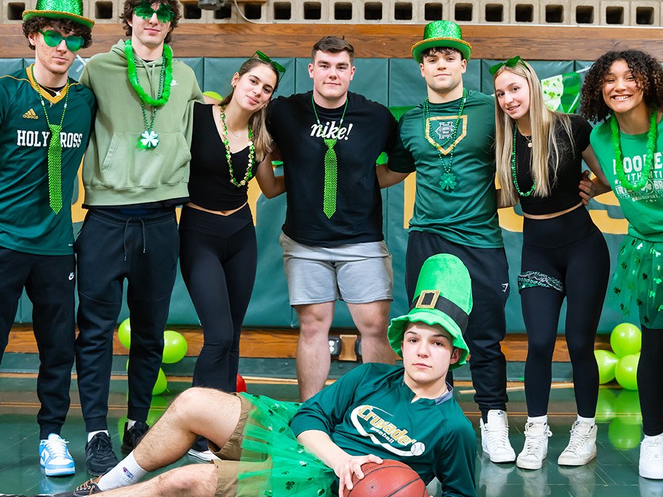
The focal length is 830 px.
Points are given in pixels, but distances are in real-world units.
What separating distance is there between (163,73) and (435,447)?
203cm

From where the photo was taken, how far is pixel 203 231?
3.63 meters

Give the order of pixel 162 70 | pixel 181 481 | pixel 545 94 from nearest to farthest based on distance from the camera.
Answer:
pixel 181 481 < pixel 162 70 < pixel 545 94

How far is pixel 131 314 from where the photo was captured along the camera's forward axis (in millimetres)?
3738

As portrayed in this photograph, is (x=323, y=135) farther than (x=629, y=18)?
No

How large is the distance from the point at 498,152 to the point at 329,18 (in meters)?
3.30

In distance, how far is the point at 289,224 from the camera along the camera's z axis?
151 inches

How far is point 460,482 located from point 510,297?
11.7ft

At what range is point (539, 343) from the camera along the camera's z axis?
3.62 metres

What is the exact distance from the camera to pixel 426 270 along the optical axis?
2.77m

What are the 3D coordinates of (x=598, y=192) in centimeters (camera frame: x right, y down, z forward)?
(117, -25, 363)

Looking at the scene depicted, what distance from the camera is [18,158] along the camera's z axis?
3432 millimetres

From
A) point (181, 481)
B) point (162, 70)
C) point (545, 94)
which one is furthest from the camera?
point (545, 94)

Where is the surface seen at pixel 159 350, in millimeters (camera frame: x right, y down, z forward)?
(-765, 457, 3762)

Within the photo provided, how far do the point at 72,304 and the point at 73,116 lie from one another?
776 mm

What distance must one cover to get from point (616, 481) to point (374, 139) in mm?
1821

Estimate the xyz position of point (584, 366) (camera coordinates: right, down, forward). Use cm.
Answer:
(113, 52, 365)

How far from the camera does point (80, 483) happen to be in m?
3.38

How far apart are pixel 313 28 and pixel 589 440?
3989 millimetres

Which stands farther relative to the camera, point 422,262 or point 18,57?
point 18,57

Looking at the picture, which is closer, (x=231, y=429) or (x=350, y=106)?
(x=231, y=429)

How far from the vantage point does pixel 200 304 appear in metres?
3.58

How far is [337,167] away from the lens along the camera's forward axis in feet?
12.3
